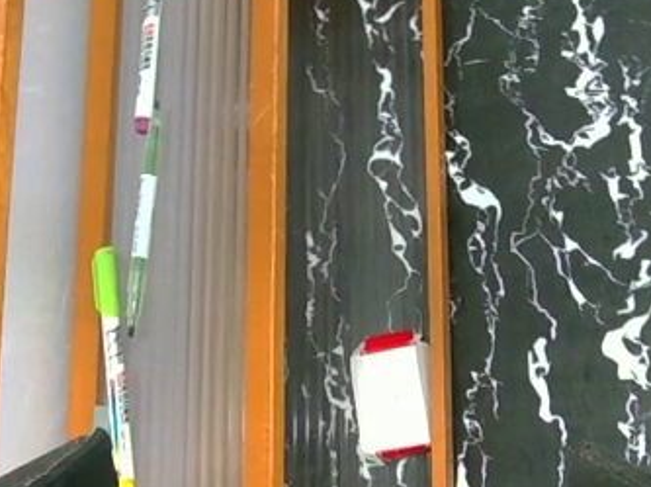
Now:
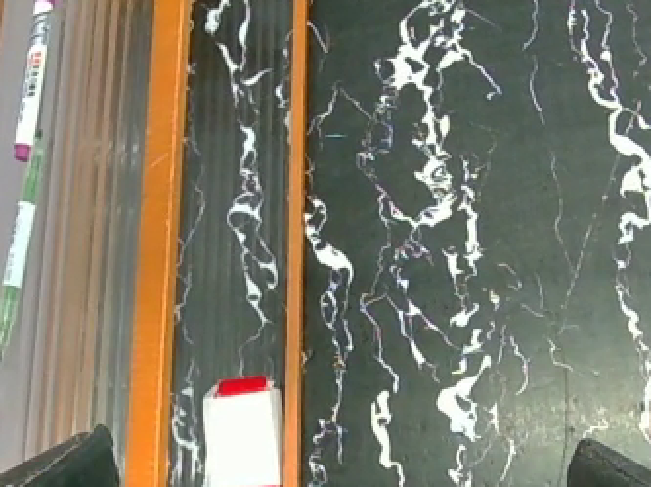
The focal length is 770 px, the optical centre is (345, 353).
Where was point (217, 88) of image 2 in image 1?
[352, 32]
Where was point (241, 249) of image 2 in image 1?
[383, 198]
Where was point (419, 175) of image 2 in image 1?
[571, 90]
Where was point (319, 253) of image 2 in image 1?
[464, 193]
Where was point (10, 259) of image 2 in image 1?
[136, 231]
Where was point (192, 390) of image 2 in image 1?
[342, 348]
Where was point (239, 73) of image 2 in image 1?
[372, 11]
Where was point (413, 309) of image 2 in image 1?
[570, 244]
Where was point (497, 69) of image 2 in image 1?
out of view
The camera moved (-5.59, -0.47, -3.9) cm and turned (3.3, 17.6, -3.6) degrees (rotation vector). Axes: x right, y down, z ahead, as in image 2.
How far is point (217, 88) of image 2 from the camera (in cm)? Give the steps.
Match in image 1: (352, 32)
Lens distortion: small
With the camera's turn undone = (352, 32) rotated by (-3.3, -17.6, 3.6) degrees = (131, 65)
Parallax in x = 131 - 217 = -86 px
Pixels from centre = 131 - 345 = -214 px
Depth = (focal length * move right - pixels from centre * move ahead) / parallax = (770 * (-5.59) - (-214) * (-3.9)) / (-86) = (-4304.3 - 834.6) / (-86) = -5138.9 / (-86) = 59.8 cm
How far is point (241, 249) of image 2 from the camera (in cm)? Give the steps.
Match in image 1: (383, 198)
Lens distortion: small
With the camera's turn undone = (383, 198) rotated by (-3.3, -17.6, 3.6) degrees = (152, 235)
Parallax in x = 152 - 241 = -89 px
Pixels from centre = 152 - 345 = -193 px
Depth = (focal length * move right - pixels from centre * move ahead) / parallax = (770 * (-5.59) - (-193) * (-3.9)) / (-89) = (-4304.3 - 752.7) / (-89) = -5057 / (-89) = 56.8 cm
